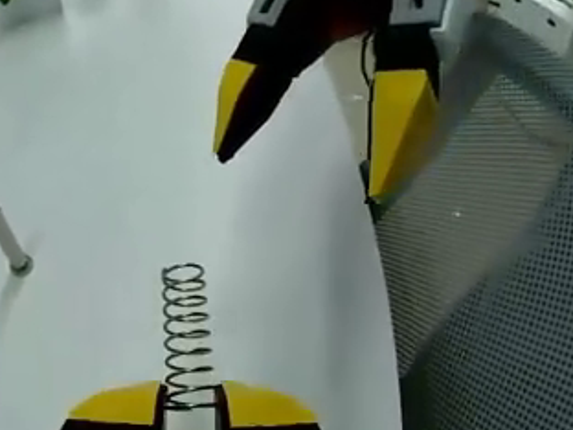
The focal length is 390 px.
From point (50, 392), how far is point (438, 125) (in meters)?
0.312

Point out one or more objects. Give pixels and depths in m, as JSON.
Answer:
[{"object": "bare pin", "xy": [6, 237], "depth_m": 0.188}]

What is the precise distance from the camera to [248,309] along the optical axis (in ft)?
0.728

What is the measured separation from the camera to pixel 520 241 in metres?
0.217

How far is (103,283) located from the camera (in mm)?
217

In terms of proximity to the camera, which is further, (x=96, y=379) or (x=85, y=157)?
(x=85, y=157)

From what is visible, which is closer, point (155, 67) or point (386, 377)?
point (386, 377)

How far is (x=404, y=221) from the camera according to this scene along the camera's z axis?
0.987 ft

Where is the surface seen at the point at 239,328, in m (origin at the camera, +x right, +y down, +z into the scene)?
(-0.025, 0.064, 0.213)

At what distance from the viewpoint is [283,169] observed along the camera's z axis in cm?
31.1

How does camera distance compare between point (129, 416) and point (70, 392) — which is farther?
point (70, 392)

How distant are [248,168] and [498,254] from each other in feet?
0.654

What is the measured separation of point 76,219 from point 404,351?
252 mm

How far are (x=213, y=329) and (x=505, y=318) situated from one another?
18.1 centimetres

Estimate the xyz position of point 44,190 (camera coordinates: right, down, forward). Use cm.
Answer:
(-18.8, -1.9, 26.2)

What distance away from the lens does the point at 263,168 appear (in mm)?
310

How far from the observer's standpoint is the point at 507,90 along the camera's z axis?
0.743 feet

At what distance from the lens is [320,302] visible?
0.762ft
